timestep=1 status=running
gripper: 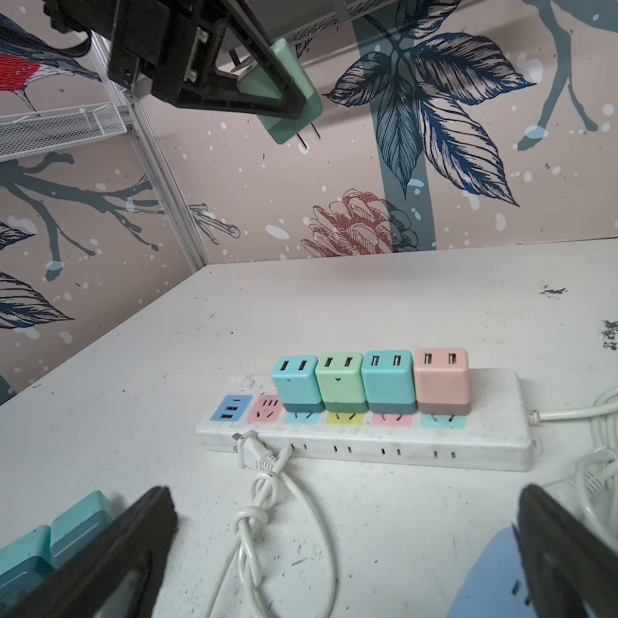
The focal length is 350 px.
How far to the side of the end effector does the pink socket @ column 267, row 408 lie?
7.3 centimetres to the left
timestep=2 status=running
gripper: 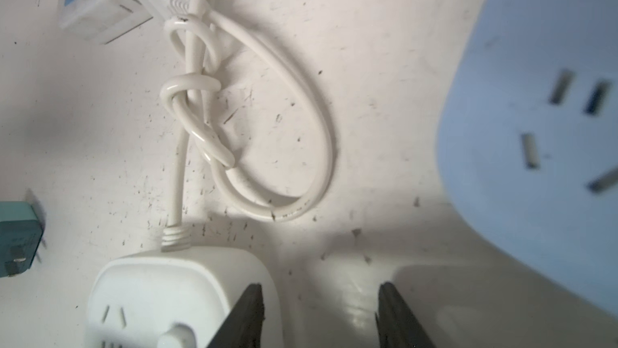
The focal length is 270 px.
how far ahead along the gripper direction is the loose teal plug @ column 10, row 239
approximately 9.4 centimetres
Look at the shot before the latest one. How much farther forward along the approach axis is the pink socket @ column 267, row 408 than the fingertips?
approximately 20.1 centimetres
